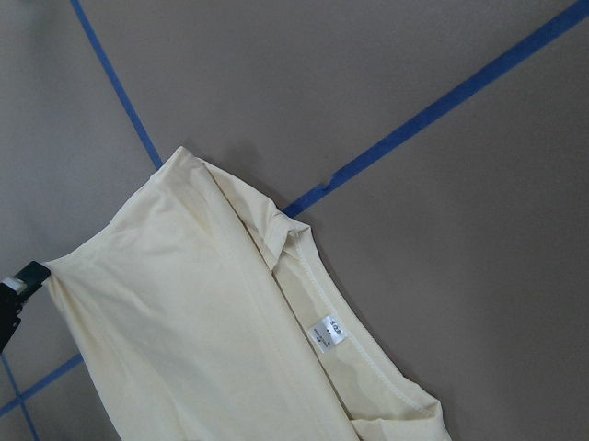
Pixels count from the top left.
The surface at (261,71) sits 32 cm from the camera.
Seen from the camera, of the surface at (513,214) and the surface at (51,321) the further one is the surface at (51,321).
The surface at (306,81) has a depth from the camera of 31 cm.
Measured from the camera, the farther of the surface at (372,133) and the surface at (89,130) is the surface at (89,130).
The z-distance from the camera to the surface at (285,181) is 32 cm.
